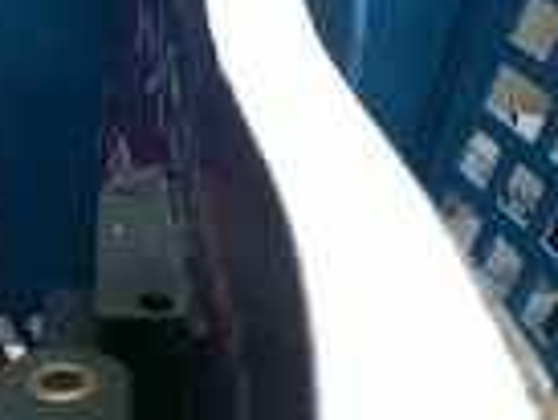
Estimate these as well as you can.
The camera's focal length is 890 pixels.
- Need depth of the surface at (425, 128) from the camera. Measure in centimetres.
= 25.5
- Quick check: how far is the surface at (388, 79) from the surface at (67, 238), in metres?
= 0.097
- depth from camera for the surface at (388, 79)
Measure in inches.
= 9.7
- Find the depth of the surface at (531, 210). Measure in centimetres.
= 23.7
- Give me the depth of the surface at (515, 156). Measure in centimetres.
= 23.0
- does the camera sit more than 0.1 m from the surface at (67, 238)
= Yes.
